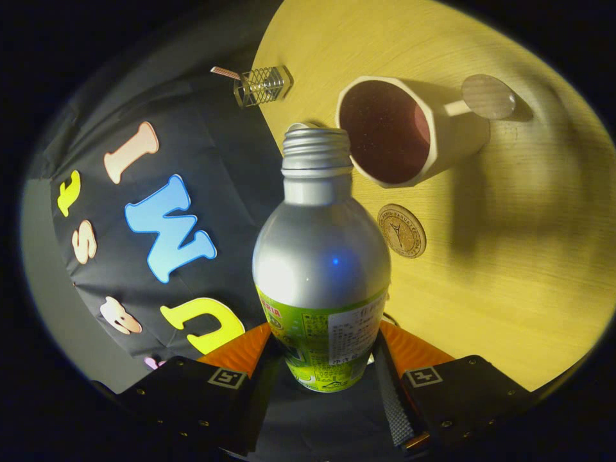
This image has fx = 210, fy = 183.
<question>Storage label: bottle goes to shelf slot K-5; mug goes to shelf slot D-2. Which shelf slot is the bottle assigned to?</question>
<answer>Shelf slot K-5</answer>
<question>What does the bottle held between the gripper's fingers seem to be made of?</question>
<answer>It seems to be made of metal.</answer>
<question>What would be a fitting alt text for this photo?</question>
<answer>A wide-angle view of a gripper at a bottle, with colorful letters on a black surface and a mug on a pale wood-look one.</answer>
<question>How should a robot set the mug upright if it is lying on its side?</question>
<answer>It should grip the mug gently but firmly, turn it slowly until its base faces down, and release it only once it is stable.</answer>
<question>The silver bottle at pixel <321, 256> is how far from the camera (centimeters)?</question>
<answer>The silver bottle at pixel <321, 256> sits about 7.5 centimeters away.</answer>
